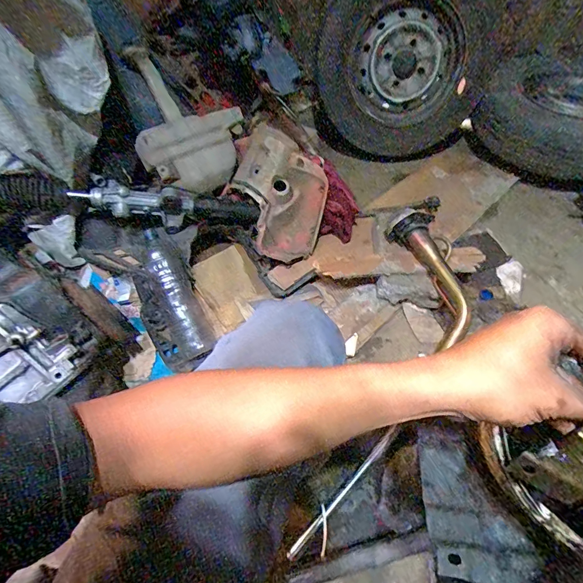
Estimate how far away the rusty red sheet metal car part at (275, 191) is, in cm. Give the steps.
Edges: (278, 129), (278, 261)
Actual size ≈ 35.5 cm
Apparent size = 261 - 129 = 132 px
Focal length ≈ 370 px
Depth = focal length * actual size / apparent size = 370 * 35.5 / 132 = 99.5 cm
